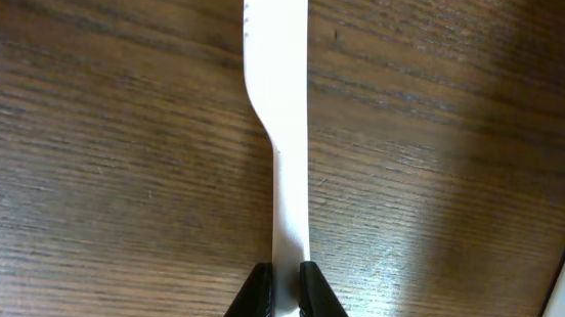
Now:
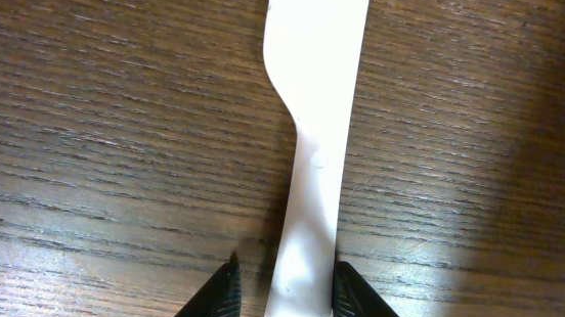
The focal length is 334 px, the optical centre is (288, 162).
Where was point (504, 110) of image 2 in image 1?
out of view
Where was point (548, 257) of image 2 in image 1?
[551, 91]
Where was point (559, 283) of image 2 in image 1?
[558, 119]
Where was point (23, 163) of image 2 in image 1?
out of view
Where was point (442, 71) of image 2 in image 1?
out of view
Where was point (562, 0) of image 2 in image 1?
out of view
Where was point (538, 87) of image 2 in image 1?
out of view
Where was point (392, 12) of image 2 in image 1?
out of view
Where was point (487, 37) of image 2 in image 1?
out of view
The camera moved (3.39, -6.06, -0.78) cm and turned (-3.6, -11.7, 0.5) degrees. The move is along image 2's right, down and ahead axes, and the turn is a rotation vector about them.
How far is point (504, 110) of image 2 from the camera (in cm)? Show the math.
In image 1: out of view, so can't triangulate
Depth ≈ 8.6 cm
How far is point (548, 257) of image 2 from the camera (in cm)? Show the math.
In image 1: (551, 91)
Lens distortion: small
Without the rotation = (551, 91) rotated by (3.6, 11.7, -0.5) degrees = (691, 47)
Parallax in y = 47 - 257 = -210 px
Pixels from centre = 47 - 162 = -115 px
Depth = (focal length × move down - pixels from centre × move ahead) / parallax = (334 × (-6.06) - (-115) × (-0.78)) / (-210) = (-2024.04 - 89.7) / (-210) = -2113.74 / (-210) = 10.1 cm
